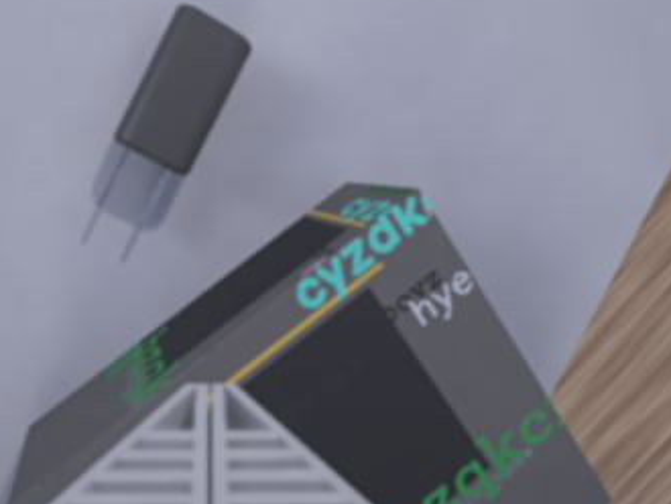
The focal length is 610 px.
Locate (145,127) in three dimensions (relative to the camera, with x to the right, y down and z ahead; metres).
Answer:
(-0.050, -0.032, 0.153)

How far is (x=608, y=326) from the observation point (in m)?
0.246

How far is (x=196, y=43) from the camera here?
0.507 feet

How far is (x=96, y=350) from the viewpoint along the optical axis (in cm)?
17.7

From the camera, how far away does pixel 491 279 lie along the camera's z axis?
22.5 centimetres

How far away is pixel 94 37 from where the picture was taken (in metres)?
0.165

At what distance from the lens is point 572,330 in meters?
0.240

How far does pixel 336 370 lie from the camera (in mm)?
155

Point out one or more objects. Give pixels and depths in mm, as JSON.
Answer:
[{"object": "plug", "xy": [179, 96], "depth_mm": 155}, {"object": "box", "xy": [356, 389], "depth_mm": 158}]

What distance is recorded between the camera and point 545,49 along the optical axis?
0.219 meters
